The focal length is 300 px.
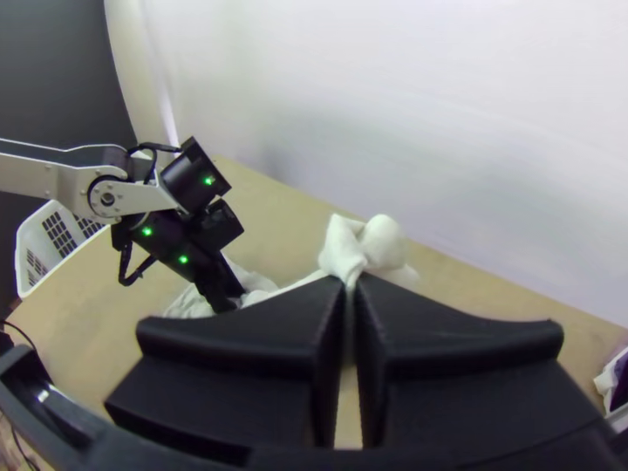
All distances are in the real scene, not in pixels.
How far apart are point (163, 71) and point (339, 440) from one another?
3.566 feet

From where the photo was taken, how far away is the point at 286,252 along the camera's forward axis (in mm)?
486

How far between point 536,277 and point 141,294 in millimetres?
693

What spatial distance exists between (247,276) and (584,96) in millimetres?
543

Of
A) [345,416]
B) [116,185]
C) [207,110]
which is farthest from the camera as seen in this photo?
[207,110]

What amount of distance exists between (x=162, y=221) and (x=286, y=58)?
411mm

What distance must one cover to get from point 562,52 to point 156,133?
1359mm

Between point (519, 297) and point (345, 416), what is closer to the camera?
point (345, 416)

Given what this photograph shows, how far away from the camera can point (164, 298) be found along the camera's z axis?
1.438 feet

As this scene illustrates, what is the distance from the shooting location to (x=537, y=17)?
0.210 meters

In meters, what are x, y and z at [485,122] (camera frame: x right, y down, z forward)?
(0.242, -0.157, 0.353)

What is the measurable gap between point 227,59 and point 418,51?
474 millimetres

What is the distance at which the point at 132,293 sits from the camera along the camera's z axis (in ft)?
1.473

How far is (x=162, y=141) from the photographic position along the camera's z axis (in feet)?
3.662

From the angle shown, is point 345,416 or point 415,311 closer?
point 415,311

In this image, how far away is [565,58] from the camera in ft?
0.711

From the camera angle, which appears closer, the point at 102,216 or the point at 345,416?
the point at 102,216

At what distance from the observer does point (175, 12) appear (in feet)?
1.985

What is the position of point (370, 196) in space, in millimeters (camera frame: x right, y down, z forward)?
(113, -78, 591)

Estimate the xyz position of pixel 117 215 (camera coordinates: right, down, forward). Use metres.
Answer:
(-0.207, -0.013, 0.264)

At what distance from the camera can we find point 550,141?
298mm

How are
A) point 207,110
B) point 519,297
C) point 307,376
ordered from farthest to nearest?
point 207,110
point 519,297
point 307,376

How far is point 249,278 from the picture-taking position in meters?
0.449
